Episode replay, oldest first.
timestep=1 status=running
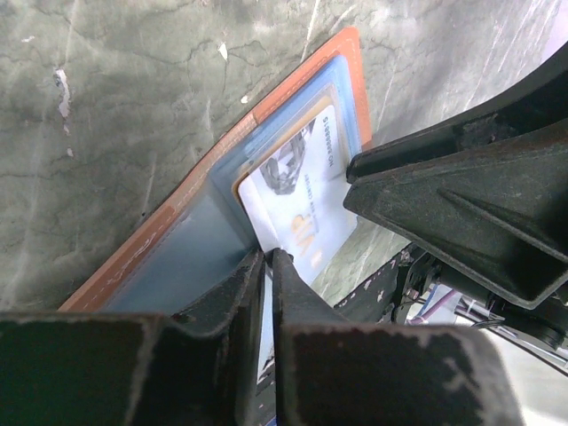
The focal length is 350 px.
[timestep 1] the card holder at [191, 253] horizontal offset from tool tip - left by 3.5 cm
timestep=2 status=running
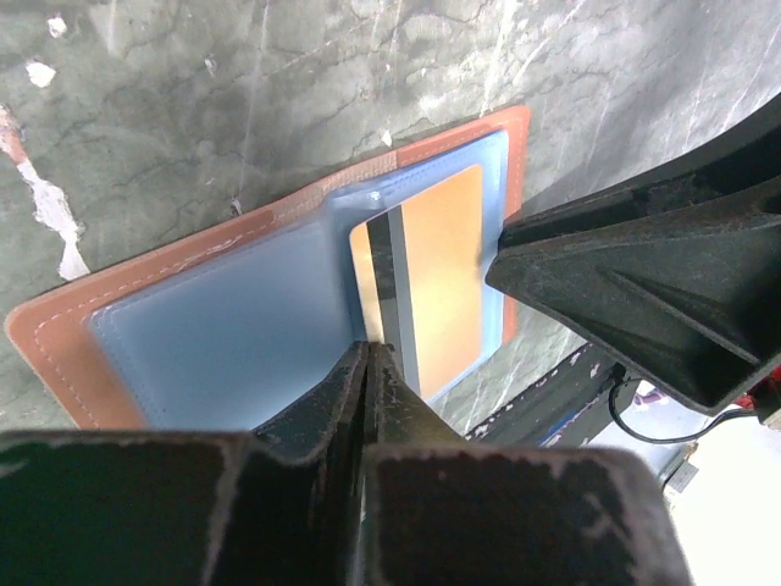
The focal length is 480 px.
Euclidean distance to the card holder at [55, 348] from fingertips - 8.8 cm
